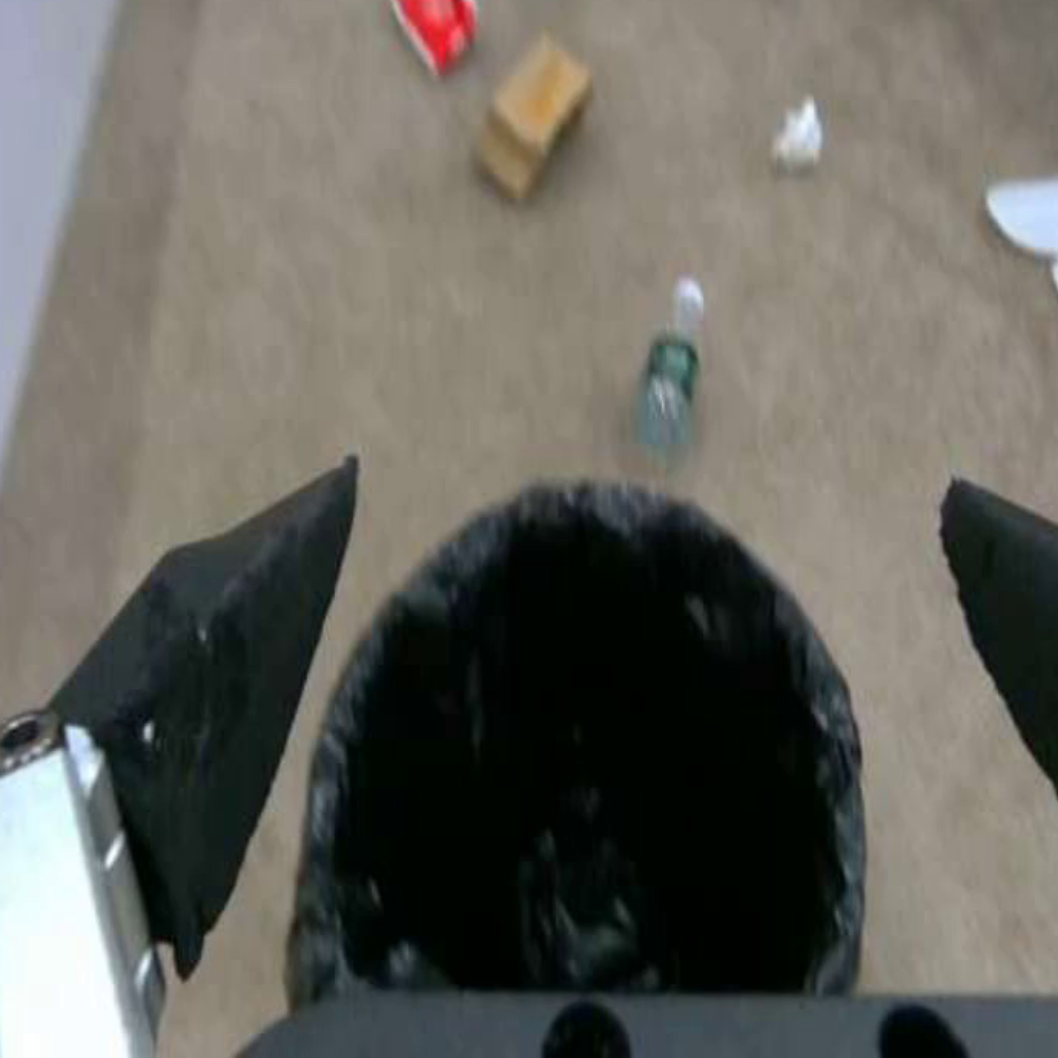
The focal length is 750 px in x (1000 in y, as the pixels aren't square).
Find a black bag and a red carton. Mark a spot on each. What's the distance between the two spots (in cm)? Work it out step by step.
Black bag: at (585, 771), depth: about 53.5 cm
Red carton: at (432, 0), depth: about 104.8 cm
Difference across the image: about 70.7 cm
Depth difference = 104.8 - 53.5 = 51.3 cm
Total distance = sqrt(difference across the image^2 + depth difference^2) = sqrt(70.7^2 + 51.3^2) = 87.4 cm
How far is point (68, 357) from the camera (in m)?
0.77
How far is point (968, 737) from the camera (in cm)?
64.2
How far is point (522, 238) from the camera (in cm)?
89.5
